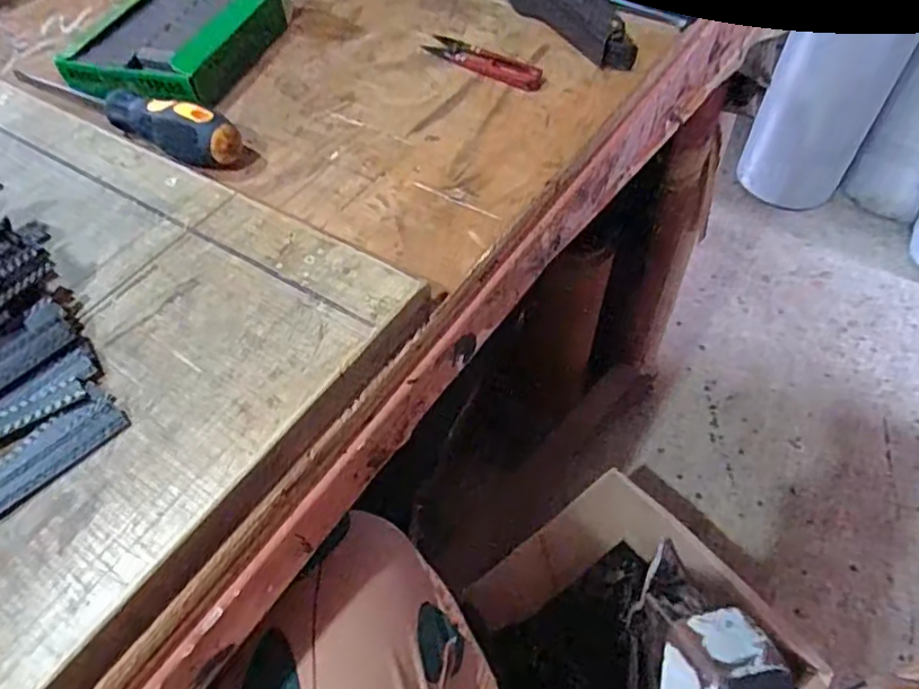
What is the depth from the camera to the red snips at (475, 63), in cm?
44.8
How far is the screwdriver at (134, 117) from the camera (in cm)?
40.3
